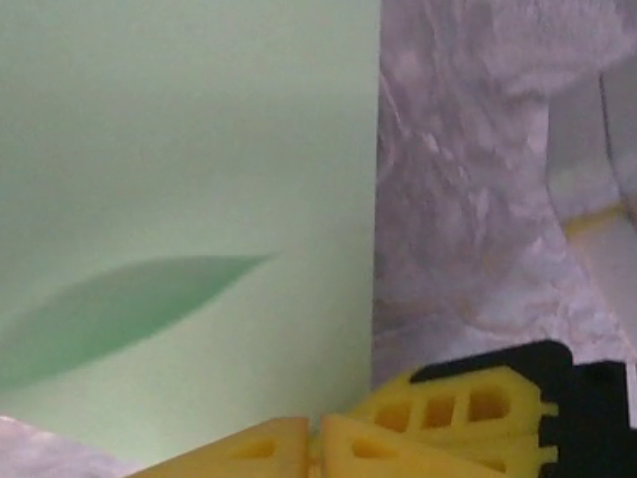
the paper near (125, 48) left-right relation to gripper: left
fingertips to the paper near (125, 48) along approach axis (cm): 4.8
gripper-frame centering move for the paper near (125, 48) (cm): left 3.3 and up 4.5
